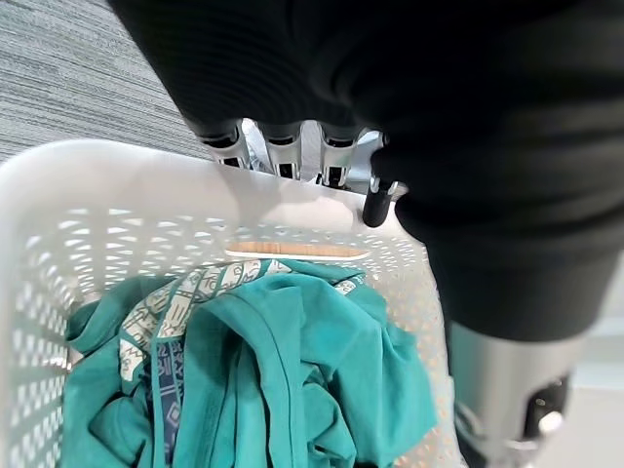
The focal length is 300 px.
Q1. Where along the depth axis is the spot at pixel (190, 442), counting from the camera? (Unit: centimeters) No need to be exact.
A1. The camera is 15 cm from the spot at pixel (190, 442).

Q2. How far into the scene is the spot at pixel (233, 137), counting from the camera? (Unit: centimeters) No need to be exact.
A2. About 11 cm.

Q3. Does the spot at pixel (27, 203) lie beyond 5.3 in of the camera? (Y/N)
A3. N.

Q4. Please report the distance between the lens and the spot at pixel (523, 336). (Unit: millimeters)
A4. Close to 54 mm.

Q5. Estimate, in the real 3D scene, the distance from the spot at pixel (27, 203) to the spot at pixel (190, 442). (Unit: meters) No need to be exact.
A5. Roughly 0.13 m in a straight line.

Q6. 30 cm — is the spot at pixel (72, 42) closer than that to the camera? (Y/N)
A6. N.

